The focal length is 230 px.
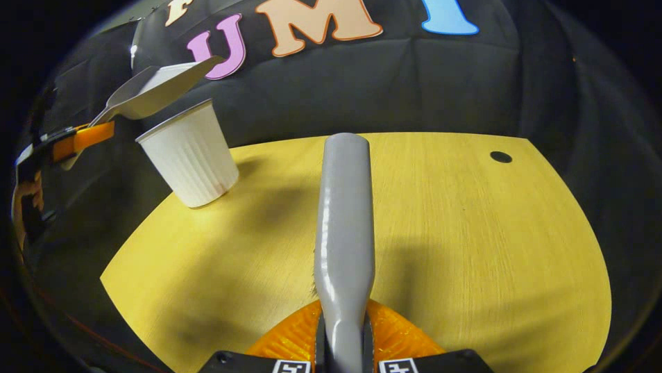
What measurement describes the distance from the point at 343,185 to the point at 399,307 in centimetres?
14.8

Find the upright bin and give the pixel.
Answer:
(190, 153)

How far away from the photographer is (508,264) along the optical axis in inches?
7.32

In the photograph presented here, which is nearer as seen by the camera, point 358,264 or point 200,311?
point 358,264

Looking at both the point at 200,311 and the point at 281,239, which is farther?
the point at 281,239

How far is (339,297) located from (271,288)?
163 mm

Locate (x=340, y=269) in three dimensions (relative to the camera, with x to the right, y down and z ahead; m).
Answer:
(0.004, 0.043, 0.099)

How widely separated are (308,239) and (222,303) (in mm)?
143

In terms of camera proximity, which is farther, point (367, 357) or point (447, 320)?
point (447, 320)

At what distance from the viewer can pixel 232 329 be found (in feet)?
0.584

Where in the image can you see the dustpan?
[154,90]

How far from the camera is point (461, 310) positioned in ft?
0.518

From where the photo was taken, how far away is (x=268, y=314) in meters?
0.192

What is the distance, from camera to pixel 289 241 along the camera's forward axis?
283 mm

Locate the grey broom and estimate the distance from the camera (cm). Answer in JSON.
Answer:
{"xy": [344, 225], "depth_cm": 11.3}

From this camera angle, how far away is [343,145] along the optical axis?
0.475 ft

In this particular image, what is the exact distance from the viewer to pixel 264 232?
306 millimetres

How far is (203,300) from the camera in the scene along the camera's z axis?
216 millimetres

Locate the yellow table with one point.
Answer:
(469, 245)

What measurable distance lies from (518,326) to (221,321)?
0.315 metres

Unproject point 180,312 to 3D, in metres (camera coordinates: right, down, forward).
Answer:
(-0.198, 0.170, 0.201)
